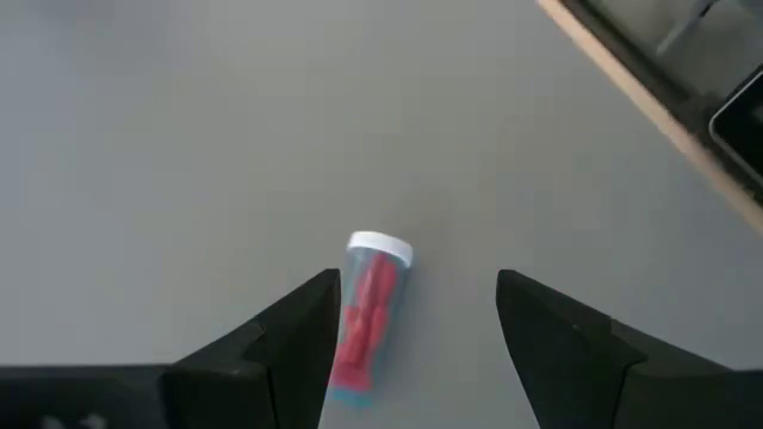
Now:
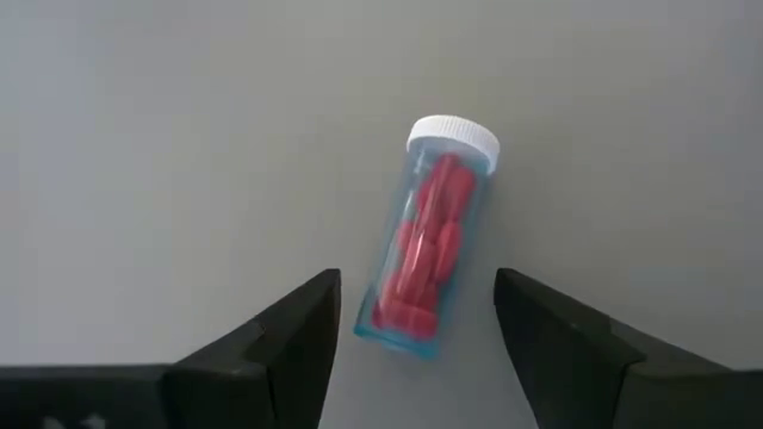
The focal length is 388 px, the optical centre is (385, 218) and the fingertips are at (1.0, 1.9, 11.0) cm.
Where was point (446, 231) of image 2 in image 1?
[376, 313]
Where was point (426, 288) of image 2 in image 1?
[362, 354]
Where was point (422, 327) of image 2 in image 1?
[360, 381]
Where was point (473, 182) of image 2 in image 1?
[395, 278]
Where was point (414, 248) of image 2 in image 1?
[358, 328]
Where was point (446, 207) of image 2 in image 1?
[376, 296]
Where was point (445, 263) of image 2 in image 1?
[376, 336]
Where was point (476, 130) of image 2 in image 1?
[396, 243]
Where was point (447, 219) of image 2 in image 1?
[377, 305]
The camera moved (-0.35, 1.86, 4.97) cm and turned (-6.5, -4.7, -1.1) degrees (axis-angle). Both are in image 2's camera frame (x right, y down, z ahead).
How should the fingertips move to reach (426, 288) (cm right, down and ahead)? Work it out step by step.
Match in image 1: (362, 354)
Lens distortion: small, but there's too little parallax to triangulate reliably
Estimated depth ≈ 10.4 cm
Right of the camera = (x - centre x) × depth / focal length = (426 - 385) × 10.4 / 388 = 1.1 cm
Down from the camera = (y - centre y) × depth / focal length = (288 - 218) × 10.4 / 388 = 1.9 cm
From the fingertips = (right, down, depth) - fingertips = (1.1, 1.9, 10.4) - (1.0, 1.9, 11.0) = (0.1, 0.0, -0.6) cm
Between the fingers? yes
